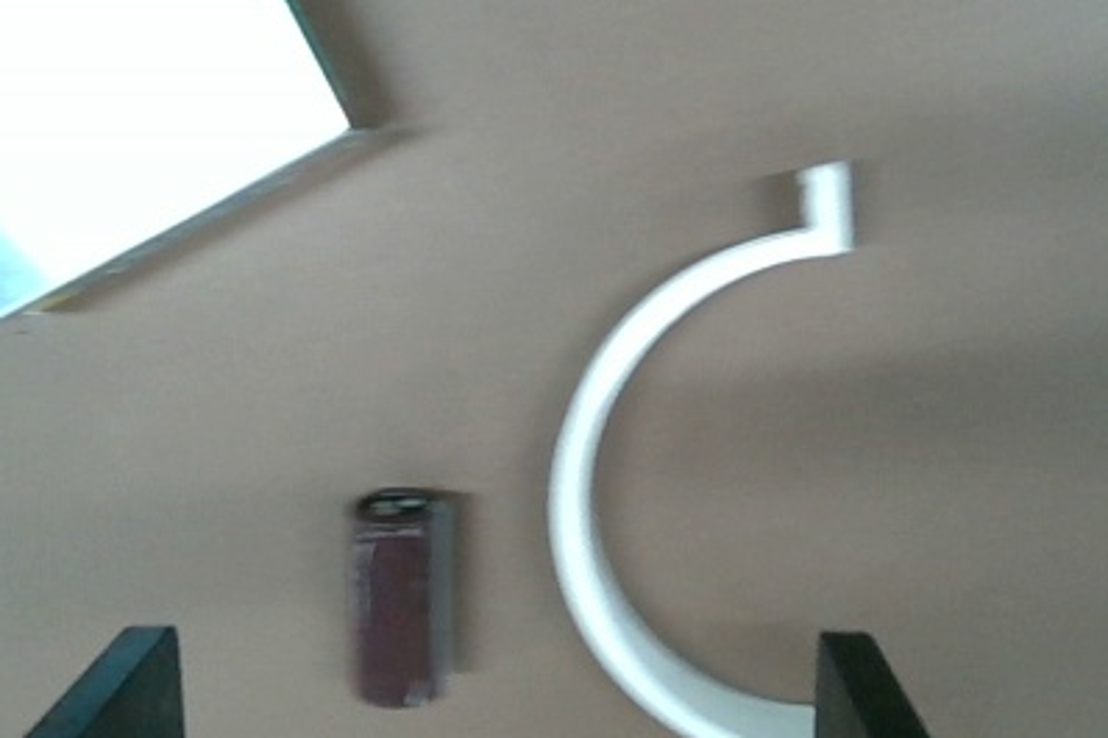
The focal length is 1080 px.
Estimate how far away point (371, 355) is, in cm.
34.3
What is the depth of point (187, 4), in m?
0.29
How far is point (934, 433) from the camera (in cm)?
33.0
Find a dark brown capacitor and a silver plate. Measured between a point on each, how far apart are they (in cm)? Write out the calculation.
Dark brown capacitor: pixel (407, 597), depth ≈ 32.9 cm
Silver plate: pixel (84, 93), depth ≈ 30.0 cm
Offset in the image plane ≈ 17.2 cm
Depth offset = 32.9 - 30.0 = 2.9 cm
Distance = √(offset in the image plane² + depth offset²) = √(17.2² + 2.9²) = 17.4 cm
